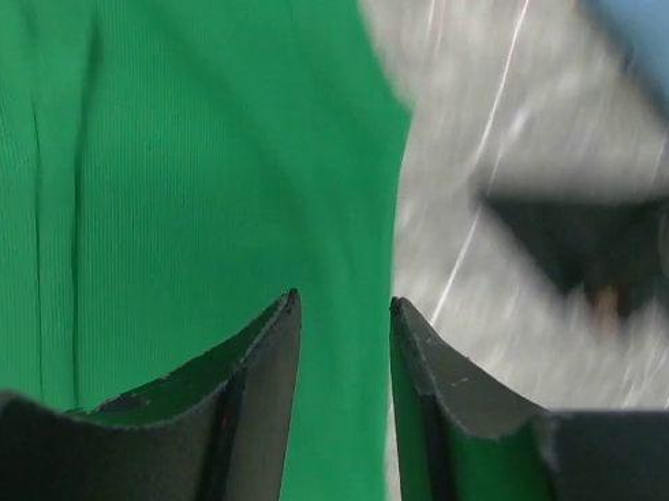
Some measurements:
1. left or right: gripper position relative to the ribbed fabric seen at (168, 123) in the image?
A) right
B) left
A)
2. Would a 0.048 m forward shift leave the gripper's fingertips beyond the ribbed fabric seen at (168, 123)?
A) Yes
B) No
B)
